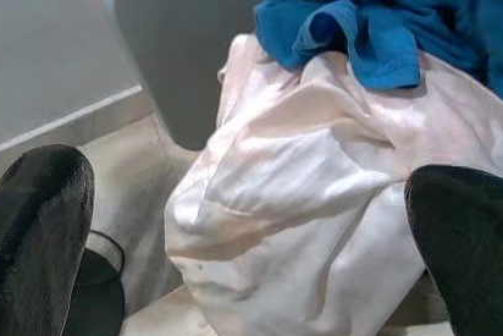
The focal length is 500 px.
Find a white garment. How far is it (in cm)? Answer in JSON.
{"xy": [292, 244], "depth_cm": 22.3}
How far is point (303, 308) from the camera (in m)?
0.23
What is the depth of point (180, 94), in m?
0.42
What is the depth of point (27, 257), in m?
0.07
